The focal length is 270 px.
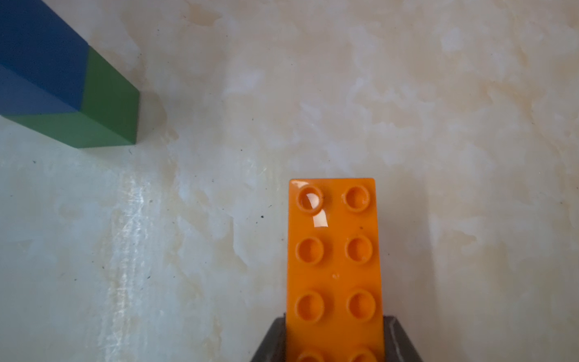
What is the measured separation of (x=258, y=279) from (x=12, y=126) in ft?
0.520

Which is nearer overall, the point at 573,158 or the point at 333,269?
the point at 333,269

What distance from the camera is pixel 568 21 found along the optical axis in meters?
0.176

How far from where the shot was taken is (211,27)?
0.187m

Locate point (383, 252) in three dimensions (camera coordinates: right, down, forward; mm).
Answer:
(54, 38, 150)

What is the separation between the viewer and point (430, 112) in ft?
0.547

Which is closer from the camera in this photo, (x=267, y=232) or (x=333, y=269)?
(x=333, y=269)

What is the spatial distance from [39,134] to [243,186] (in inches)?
4.55

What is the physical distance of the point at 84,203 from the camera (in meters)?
0.166

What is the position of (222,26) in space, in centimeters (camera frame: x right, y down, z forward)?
(-4.2, -9.4, 18.7)

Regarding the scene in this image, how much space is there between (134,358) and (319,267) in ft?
0.376

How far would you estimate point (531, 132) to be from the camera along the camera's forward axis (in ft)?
0.524

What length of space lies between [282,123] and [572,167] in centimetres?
19.0

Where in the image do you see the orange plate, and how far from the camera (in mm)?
(334, 281), 89 mm

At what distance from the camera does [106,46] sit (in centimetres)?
18.7

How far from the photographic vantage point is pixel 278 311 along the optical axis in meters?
0.147

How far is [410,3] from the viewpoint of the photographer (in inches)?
7.29
